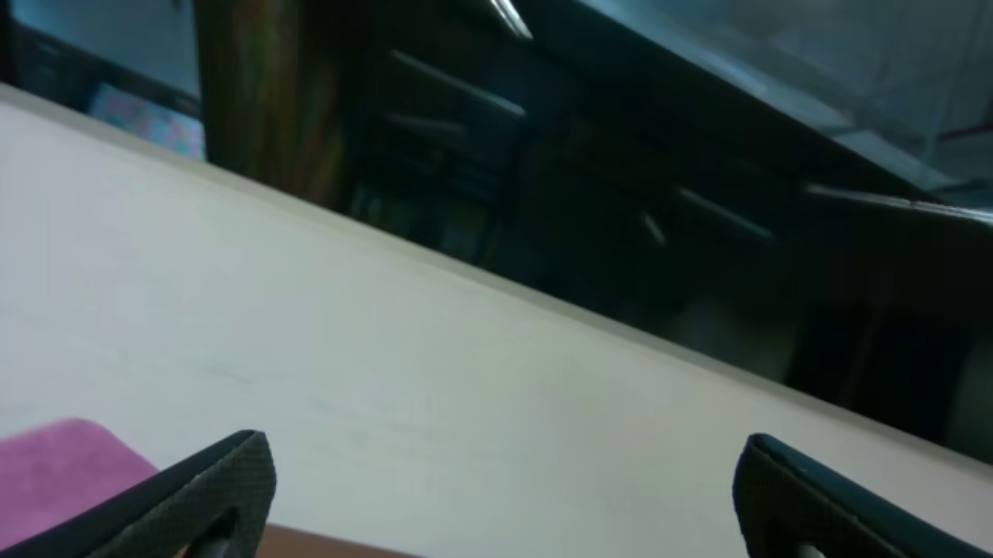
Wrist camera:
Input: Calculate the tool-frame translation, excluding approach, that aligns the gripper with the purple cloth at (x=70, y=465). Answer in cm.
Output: left by 32.1 centimetres / down by 21.5 centimetres
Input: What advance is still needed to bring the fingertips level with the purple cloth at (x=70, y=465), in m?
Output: 0.201 metres
